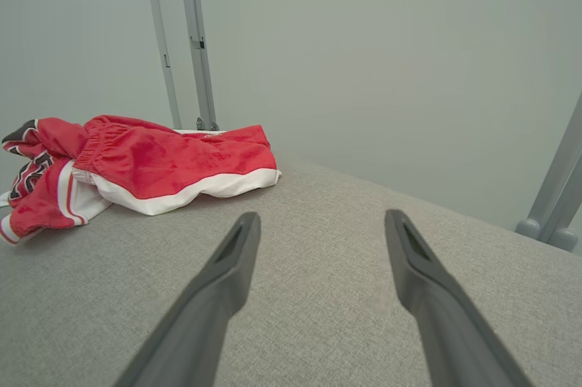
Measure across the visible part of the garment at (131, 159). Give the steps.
True size ≈ 34.0 cm
Opposite edges: (13, 184), (263, 132)
Size in pixels = sqrt((263 - 13)^2 + (184 - 132)^2) = 255 px
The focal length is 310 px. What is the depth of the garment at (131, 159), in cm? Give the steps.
Distance from the camera = focal length * true size / size in pixels = 310 * 34.0 / 255 = 41.3 cm
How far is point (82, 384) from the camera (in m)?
0.203
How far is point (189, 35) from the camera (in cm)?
94.6
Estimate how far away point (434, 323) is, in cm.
7.2
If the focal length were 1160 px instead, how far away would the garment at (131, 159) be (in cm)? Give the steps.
Distance from the camera = focal length * true size / size in pixels = 1160 * 34.0 / 255 = 154.7 cm
